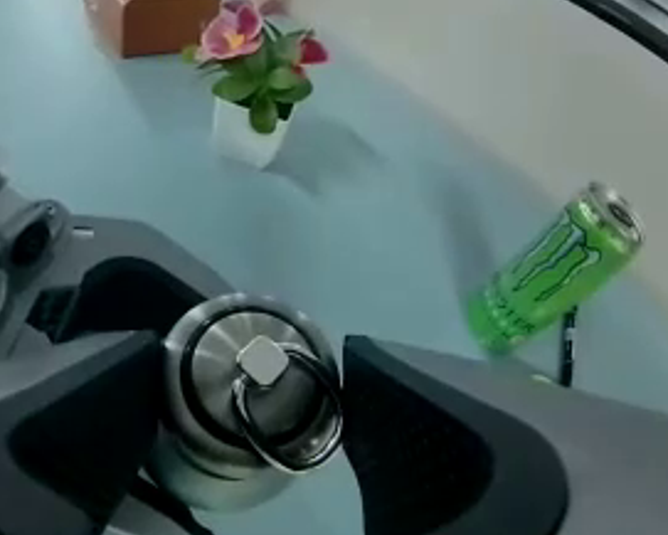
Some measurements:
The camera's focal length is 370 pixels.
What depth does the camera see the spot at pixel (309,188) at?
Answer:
~34.9 centimetres
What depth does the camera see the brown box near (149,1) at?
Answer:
~33.4 centimetres
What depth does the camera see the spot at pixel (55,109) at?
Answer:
~28.0 centimetres
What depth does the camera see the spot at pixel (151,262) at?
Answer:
~15.4 centimetres
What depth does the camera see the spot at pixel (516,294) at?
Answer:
~27.4 centimetres
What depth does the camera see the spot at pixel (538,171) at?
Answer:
~51.0 centimetres
